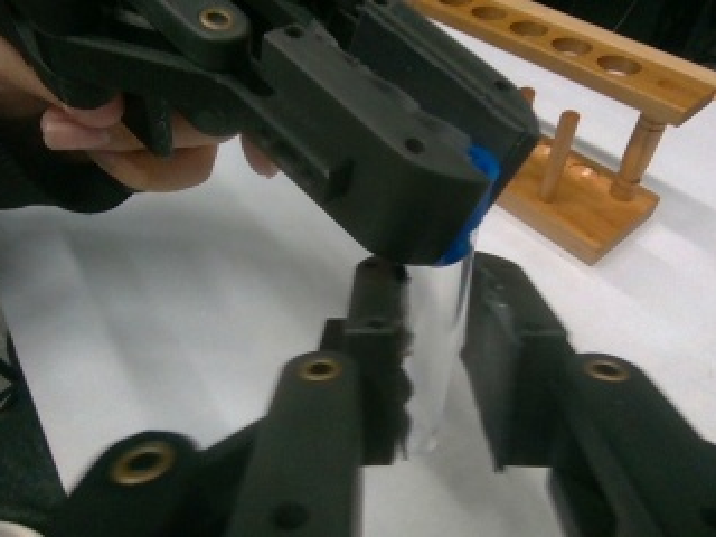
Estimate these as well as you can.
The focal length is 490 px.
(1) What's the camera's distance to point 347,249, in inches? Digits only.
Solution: 11.2
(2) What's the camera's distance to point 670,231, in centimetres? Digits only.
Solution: 28.3
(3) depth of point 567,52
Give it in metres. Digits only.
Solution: 0.275
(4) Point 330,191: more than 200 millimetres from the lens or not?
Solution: no
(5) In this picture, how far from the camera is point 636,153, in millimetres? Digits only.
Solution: 257
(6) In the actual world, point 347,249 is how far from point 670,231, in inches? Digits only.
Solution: 7.7
